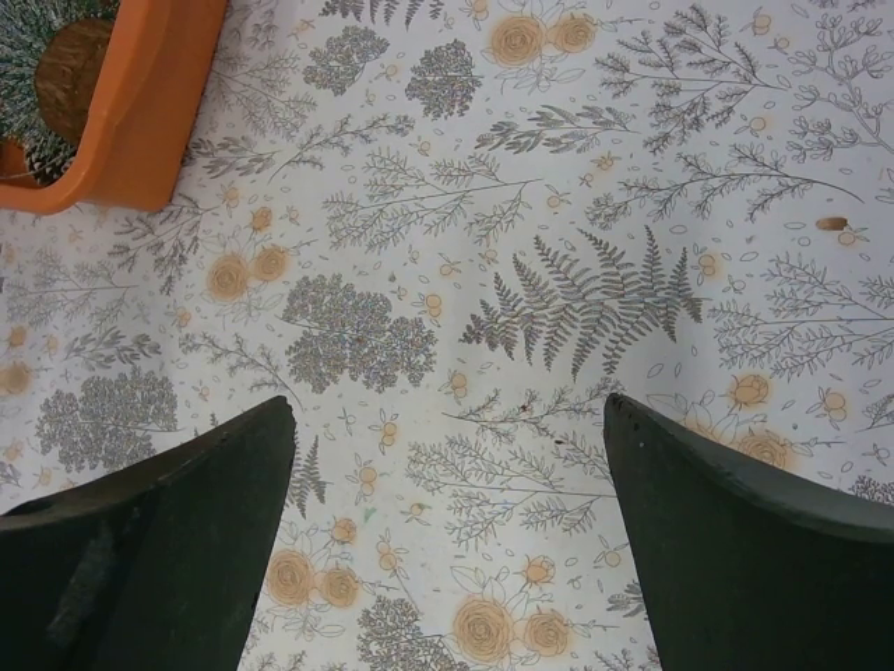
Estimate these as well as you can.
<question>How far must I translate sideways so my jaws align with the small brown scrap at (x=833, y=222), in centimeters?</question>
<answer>23.2 cm to the right</answer>
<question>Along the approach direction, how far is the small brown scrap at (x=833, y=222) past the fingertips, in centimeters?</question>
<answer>18.3 cm</answer>
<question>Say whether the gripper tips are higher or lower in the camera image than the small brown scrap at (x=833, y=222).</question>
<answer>lower</answer>
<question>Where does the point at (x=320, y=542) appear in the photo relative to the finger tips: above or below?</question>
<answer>below</answer>
